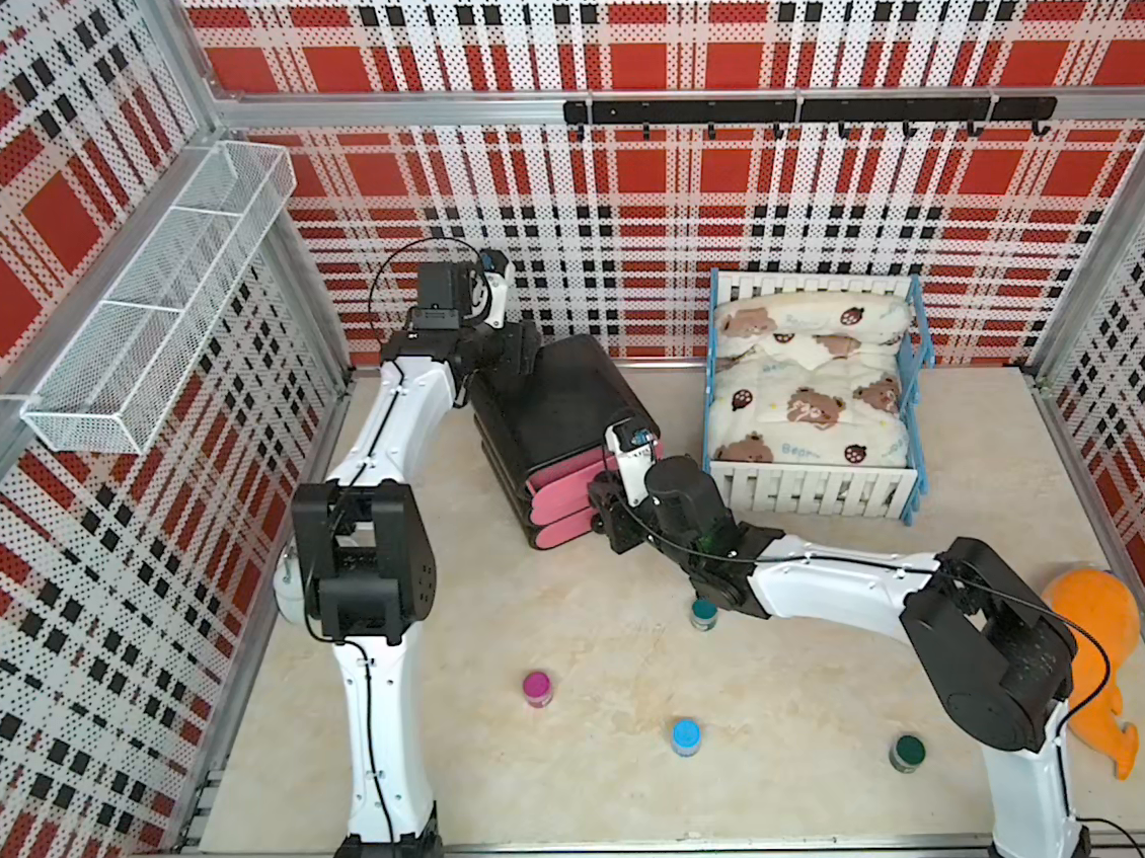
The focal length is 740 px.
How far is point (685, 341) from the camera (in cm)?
126.7
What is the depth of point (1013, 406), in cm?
119.4
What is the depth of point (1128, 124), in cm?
95.1
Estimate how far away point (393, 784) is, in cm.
63.9
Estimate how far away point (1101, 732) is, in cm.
83.0
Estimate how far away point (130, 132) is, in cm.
79.4
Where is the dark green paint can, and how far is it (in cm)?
(908, 754), 81.8 cm
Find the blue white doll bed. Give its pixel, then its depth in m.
(818, 384), 1.085 m
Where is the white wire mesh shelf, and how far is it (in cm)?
(115, 383), 70.8 cm
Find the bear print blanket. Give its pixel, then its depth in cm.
(802, 376), 110.3 cm
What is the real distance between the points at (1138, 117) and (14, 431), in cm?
126.0
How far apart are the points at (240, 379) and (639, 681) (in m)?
0.675
